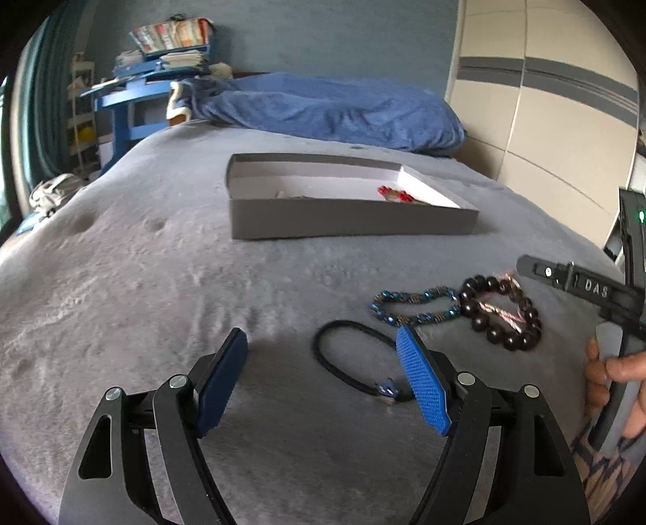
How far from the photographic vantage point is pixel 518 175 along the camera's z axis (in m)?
1.128

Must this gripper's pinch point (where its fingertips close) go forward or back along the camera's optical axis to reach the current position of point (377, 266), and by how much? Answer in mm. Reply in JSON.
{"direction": "forward", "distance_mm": 64}

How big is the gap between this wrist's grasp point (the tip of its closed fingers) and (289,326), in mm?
19

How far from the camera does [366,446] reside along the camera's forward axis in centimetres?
8.1

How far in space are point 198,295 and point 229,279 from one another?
2.5 centimetres

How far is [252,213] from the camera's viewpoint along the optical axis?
0.183m

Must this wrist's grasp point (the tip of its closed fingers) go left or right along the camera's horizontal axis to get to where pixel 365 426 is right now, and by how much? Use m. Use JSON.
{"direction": "right", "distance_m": 0.018}

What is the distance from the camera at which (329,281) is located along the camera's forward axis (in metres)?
0.171

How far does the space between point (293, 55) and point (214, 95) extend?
0.889 metres

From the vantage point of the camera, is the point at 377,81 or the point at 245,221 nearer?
the point at 245,221

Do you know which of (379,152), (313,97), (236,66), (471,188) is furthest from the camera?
(236,66)

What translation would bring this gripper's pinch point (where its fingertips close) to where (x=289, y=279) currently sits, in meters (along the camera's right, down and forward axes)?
(-0.023, -0.026, 0.035)

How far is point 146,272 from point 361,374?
0.517 feet

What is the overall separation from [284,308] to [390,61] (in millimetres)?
2115

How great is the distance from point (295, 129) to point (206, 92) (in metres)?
0.470

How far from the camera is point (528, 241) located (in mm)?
324

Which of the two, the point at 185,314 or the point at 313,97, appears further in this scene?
the point at 313,97

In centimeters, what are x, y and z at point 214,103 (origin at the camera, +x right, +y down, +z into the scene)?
(-45.9, -69.0, 81.1)

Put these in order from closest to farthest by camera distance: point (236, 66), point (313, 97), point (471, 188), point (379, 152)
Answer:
point (471, 188) < point (379, 152) < point (313, 97) < point (236, 66)

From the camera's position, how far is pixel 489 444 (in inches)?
2.98

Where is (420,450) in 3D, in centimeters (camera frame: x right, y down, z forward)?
(4.1, 7.8, 7.8)

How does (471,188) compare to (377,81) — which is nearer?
(471,188)

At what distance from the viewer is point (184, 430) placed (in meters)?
0.047

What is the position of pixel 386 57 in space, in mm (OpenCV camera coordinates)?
(484, -1612, 1366)

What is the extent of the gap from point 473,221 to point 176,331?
32.6cm

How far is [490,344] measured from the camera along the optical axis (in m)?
0.135

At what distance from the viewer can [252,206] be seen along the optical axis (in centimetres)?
17.9
